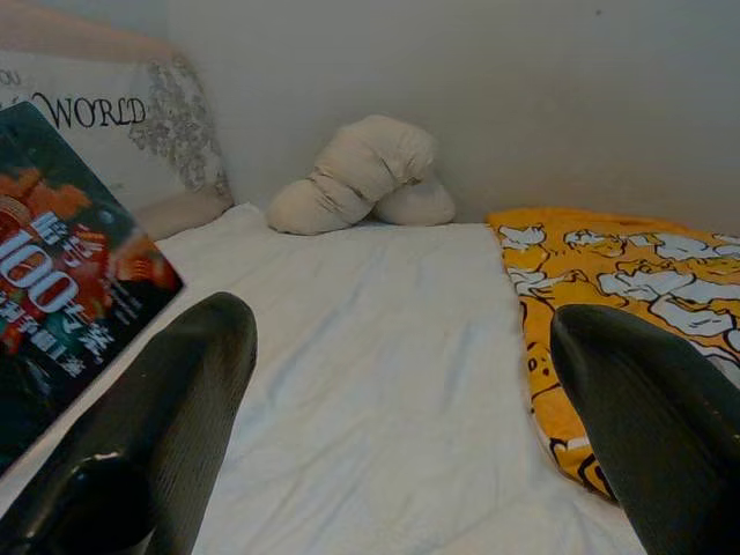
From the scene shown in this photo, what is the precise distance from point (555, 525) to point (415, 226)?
0.87m

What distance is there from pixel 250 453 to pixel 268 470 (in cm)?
2.7

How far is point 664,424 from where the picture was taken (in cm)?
6.8

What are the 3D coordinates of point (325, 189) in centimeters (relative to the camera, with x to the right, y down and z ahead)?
(-10.6, -20.5, 110.5)

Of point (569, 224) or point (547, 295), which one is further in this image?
point (569, 224)

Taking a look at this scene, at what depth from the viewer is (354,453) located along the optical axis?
396 mm

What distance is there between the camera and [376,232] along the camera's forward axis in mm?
1077

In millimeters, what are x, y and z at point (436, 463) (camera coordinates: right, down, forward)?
(54, 152, 386)

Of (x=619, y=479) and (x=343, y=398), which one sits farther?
(x=343, y=398)

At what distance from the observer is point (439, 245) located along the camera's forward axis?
972mm

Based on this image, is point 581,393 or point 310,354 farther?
point 310,354

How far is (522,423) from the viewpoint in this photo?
0.43 m

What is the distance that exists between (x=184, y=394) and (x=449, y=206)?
1.17 m

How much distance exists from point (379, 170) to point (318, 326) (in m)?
0.58

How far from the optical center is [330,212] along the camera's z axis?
3.606 ft

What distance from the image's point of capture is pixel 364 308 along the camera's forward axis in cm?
68.6

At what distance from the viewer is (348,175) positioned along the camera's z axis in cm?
110.0

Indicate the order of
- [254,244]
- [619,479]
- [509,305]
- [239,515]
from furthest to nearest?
1. [254,244]
2. [509,305]
3. [239,515]
4. [619,479]

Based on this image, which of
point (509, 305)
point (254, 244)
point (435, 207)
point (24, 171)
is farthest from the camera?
point (435, 207)

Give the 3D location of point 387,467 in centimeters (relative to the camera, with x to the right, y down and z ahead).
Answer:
(1.4, 15.4, 38.0)

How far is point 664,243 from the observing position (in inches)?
38.40

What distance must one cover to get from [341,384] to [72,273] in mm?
285
